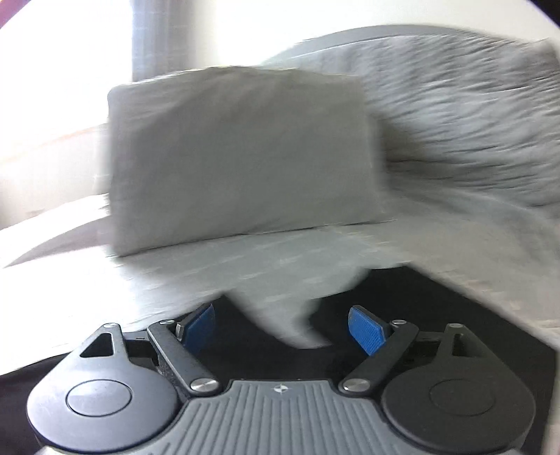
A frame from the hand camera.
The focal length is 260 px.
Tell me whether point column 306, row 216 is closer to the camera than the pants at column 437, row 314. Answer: No.
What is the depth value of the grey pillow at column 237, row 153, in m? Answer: 0.451 meters.
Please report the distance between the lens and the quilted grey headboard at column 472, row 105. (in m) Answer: 0.520 meters.
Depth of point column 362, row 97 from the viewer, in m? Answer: 0.527 meters.
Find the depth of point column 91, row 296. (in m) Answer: 0.368 meters.
